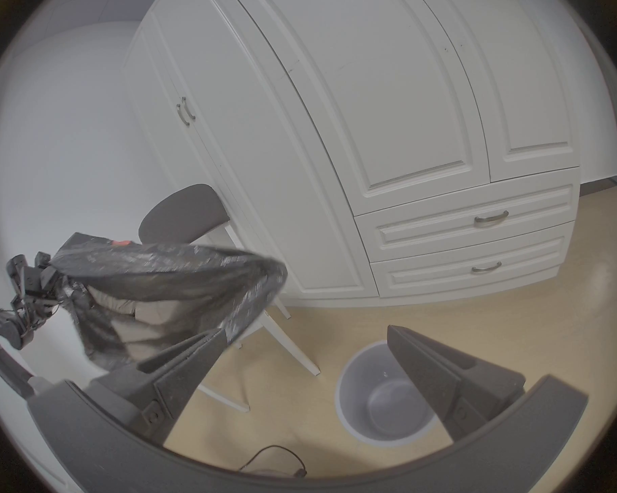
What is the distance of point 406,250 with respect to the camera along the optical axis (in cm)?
51.2

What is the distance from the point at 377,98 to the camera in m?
0.309

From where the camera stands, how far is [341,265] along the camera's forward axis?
0.645 meters

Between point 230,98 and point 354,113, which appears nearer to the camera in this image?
point 354,113

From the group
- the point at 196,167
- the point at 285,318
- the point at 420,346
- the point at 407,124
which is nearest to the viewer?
the point at 420,346

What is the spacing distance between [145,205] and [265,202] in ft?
2.244

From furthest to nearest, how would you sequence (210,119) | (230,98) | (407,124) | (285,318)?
(285,318)
(210,119)
(230,98)
(407,124)

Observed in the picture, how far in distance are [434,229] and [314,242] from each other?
0.394 metres

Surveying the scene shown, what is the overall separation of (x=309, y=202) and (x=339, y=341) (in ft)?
1.846

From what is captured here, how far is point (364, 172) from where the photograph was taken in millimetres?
428

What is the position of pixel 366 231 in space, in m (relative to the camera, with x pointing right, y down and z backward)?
(0.181, -0.045, -0.529)

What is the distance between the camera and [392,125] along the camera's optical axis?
0.336 m

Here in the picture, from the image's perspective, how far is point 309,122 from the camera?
15.51 inches

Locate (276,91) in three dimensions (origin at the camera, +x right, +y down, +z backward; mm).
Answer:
(-82, -415, -363)

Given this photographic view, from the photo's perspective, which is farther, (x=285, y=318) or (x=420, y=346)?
(x=285, y=318)

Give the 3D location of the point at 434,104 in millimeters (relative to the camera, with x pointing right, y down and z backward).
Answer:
(286, -317, -269)

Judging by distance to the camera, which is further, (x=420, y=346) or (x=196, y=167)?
(x=196, y=167)

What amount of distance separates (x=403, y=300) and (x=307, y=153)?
2.117 ft

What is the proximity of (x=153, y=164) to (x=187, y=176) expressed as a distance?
0.947 ft

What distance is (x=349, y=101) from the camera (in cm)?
33.3

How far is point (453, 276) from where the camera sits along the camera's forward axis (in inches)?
19.50

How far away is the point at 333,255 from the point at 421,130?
468 mm

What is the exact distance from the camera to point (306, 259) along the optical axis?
694mm
